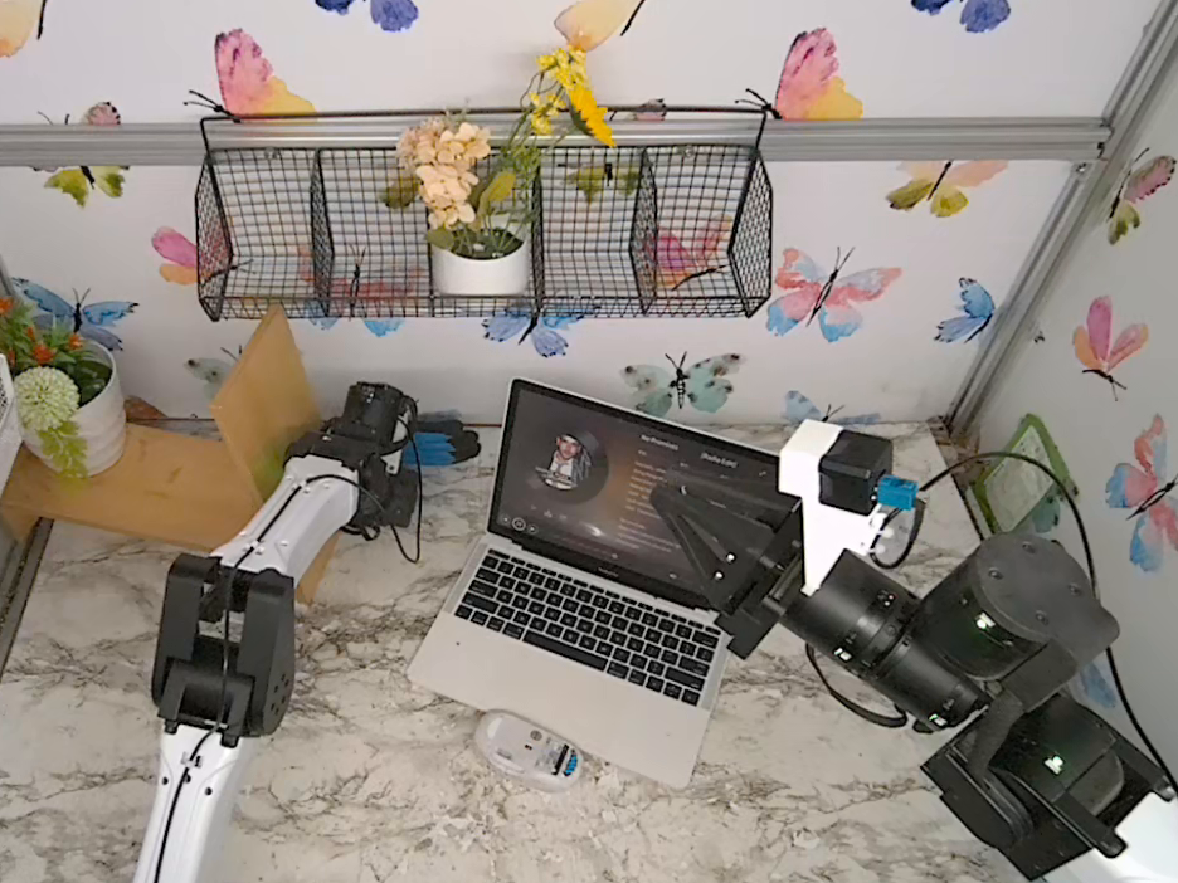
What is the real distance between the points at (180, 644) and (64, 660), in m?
0.388
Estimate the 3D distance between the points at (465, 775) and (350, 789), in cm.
11.2
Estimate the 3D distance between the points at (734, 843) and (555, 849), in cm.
16.8
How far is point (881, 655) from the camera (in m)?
0.523
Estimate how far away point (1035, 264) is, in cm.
106.9
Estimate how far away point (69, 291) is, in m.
1.115
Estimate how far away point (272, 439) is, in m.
0.911
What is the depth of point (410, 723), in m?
0.969
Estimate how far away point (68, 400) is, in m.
0.956
